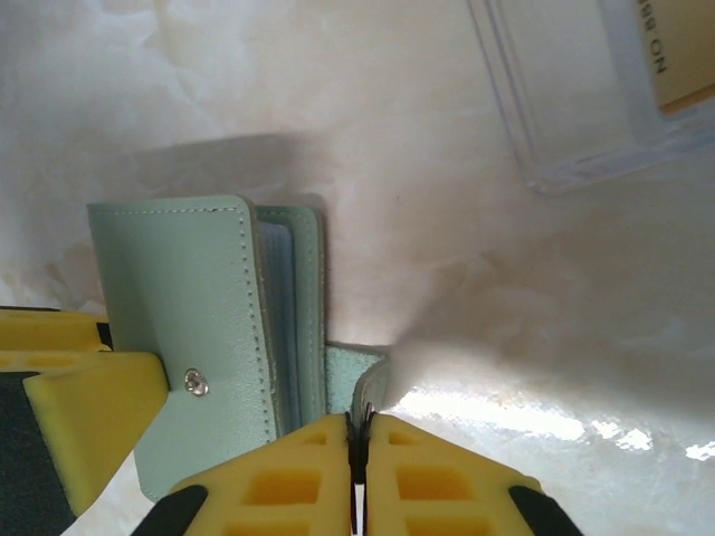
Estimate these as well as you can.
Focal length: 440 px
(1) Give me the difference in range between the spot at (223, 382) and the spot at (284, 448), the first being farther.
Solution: 0.045 meters
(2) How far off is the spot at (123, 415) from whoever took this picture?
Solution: 0.113 meters
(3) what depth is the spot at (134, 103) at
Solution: 0.143 meters
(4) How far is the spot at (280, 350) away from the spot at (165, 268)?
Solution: 0.039 meters
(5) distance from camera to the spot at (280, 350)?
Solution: 0.122 meters
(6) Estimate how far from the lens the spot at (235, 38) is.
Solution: 0.121 meters
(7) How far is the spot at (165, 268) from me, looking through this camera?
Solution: 0.120 meters
